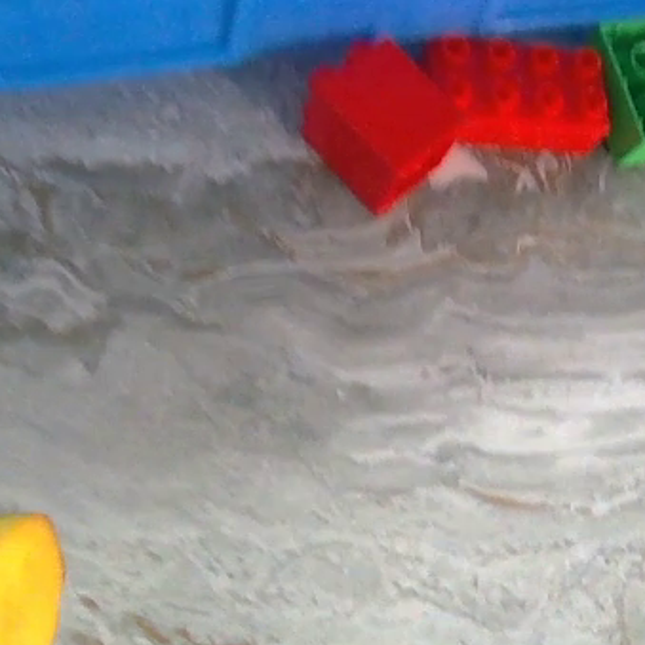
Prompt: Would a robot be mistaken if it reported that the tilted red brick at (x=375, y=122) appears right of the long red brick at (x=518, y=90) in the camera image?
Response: Yes

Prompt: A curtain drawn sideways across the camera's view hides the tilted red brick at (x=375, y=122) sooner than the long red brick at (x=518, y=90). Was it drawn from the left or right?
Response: Left

